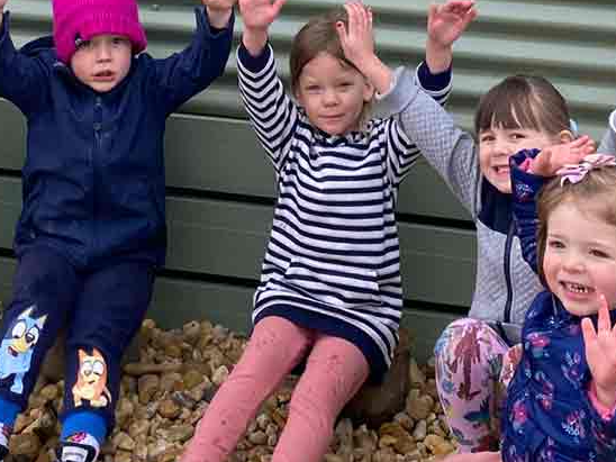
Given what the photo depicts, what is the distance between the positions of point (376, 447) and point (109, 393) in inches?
32.9

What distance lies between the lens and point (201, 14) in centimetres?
481

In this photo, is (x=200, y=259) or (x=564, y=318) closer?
(x=564, y=318)

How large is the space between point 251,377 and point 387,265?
0.57 metres

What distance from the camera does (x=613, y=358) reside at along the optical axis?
3080 millimetres

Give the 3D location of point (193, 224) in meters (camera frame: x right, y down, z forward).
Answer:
(-0.39, -0.02, 5.37)

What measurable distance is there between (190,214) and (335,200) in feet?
2.58

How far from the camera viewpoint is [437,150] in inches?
175

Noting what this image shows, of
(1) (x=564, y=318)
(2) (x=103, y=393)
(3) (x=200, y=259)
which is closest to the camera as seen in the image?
(1) (x=564, y=318)

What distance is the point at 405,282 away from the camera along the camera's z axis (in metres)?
5.22

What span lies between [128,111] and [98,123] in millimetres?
101

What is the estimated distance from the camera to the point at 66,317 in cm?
478

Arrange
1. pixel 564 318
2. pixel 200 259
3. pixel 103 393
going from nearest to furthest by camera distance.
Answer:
pixel 564 318 → pixel 103 393 → pixel 200 259

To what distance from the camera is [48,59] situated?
16.5ft

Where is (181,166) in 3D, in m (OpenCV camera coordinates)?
(-0.42, -0.22, 5.34)

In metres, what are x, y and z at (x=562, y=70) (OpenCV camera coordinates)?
(0.79, -0.50, 4.99)

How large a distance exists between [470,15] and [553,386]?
1.44 meters

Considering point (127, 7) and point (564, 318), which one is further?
point (127, 7)

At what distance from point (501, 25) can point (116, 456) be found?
1.79 metres

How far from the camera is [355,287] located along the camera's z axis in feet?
15.4

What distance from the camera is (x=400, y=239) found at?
5203 mm

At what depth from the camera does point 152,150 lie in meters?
4.96
